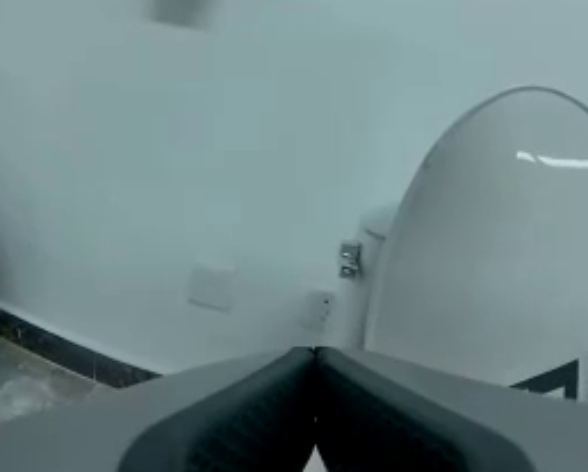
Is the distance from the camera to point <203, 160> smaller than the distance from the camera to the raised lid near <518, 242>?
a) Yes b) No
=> b) No
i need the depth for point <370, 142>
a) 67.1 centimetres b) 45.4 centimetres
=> a) 67.1 centimetres
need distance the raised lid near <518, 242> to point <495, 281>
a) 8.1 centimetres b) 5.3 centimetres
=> b) 5.3 centimetres
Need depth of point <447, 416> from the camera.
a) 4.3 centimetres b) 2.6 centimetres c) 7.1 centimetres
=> c) 7.1 centimetres
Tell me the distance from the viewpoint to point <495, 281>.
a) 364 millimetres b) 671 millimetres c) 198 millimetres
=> a) 364 millimetres
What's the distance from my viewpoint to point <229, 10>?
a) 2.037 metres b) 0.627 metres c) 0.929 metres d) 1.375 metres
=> b) 0.627 metres
